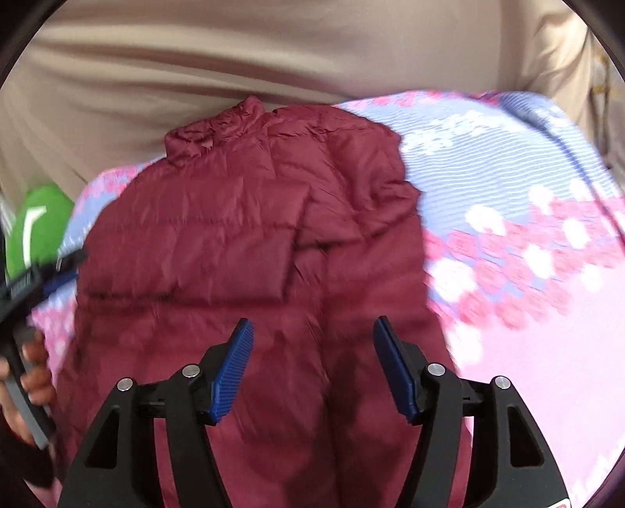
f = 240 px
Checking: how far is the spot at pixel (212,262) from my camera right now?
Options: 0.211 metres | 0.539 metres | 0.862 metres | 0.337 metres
0.211 metres

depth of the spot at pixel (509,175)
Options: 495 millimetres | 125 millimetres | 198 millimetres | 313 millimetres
198 millimetres

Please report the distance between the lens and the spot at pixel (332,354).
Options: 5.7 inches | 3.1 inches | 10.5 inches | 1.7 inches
5.7 inches

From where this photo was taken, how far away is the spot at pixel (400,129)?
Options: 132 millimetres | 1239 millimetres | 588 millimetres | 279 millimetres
279 millimetres

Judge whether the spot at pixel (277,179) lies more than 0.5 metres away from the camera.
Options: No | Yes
No

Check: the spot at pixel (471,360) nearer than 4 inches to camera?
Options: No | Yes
No

